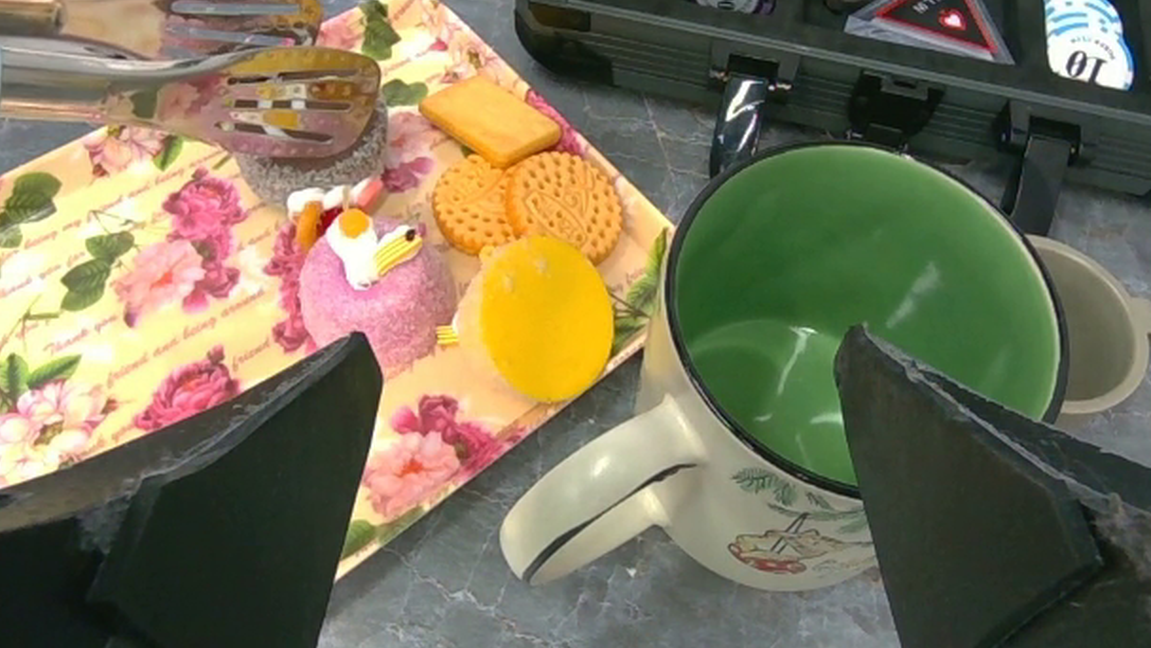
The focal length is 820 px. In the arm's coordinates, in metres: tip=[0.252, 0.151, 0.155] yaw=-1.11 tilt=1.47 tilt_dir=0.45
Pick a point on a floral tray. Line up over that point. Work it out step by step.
Floral tray: pixel (69, 309)
Going straight down, the gripper lands at: (596, 454)
Error right in the picture ≈ -0.194 m
Error up in the picture ≈ 0.083 m
Picture right, in the arm's axes = (cos(yaw), sin(yaw)) = (cos(-1.11), sin(-1.11)) = (0.445, -0.896)
Picture up, in the arm's axes = (-sin(yaw), cos(yaw)) = (0.896, 0.445)
Move = error right * picture right + error up * picture up = -0.194 * (0.445, -0.896) + 0.083 * (0.896, 0.445) = (-0.012, 0.211) m
New position = tip + move = (0.252, 0.151) + (-0.012, 0.211) = (0.240, 0.362) m
Distance to move = sqrt((-0.012)^2 + 0.211^2) = 0.211 m
Already lined up (within 0.02 m)? 0.211 >= 0.02, so no
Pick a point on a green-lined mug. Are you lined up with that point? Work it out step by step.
Green-lined mug: pixel (833, 237)
Going straight down, the gripper lands at: (596, 454)
Error right in the picture ≈ 0.074 m
Error up in the picture ≈ 0.079 m
Picture right, in the arm's axes = (cos(yaw), sin(yaw)) = (cos(-1.11), sin(-1.11)) = (0.445, -0.896)
Picture up, in the arm's axes = (-sin(yaw), cos(yaw)) = (0.896, 0.445)
Move = error right * picture right + error up * picture up = 0.074 * (0.445, -0.896) + 0.079 * (0.896, 0.445) = (0.104, -0.031) m
New position = tip + move = (0.252, 0.151) + (0.104, -0.031) = (0.356, 0.120) m
Distance to move = sqrt(0.104^2 + (-0.031)^2) = 0.109 m
Lined up (within 0.02 m)? 0.109 >= 0.02, so no
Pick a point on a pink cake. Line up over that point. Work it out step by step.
Pink cake: pixel (404, 306)
Going straight down, the gripper lands at: (596, 454)
Error right in the picture ≈ -0.065 m
Error up in the picture ≈ 0.072 m
Picture right, in the arm's axes = (cos(yaw), sin(yaw)) = (cos(-1.11), sin(-1.11)) = (0.445, -0.896)
Picture up, in the arm's axes = (-sin(yaw), cos(yaw)) = (0.896, 0.445)
Move = error right * picture right + error up * picture up = -0.065 * (0.445, -0.896) + 0.072 * (0.896, 0.445) = (0.036, 0.090) m
New position = tip + move = (0.252, 0.151) + (0.036, 0.090) = (0.288, 0.241) m
Distance to move = sqrt(0.036^2 + 0.090^2) = 0.097 m
Already lined up (within 0.02 m)? 0.097 >= 0.02, so no
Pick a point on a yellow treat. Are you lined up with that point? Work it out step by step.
Yellow treat: pixel (493, 124)
Going straight down, the gripper lands at: (596, 454)
Error right in the picture ≈ -0.042 m
Error up in the picture ≈ 0.165 m
Picture right, in the arm's axes = (cos(yaw), sin(yaw)) = (cos(-1.11), sin(-1.11)) = (0.445, -0.896)
Picture up, in the arm's axes = (-sin(yaw), cos(yaw)) = (0.896, 0.445)
Move = error right * picture right + error up * picture up = -0.042 * (0.445, -0.896) + 0.165 * (0.896, 0.445) = (0.129, 0.111) m
New position = tip + move = (0.252, 0.151) + (0.129, 0.111) = (0.381, 0.262) m
Distance to move = sqrt(0.129^2 + 0.111^2) = 0.170 m
Lined up (within 0.02 m)? 0.170 >= 0.02, so no
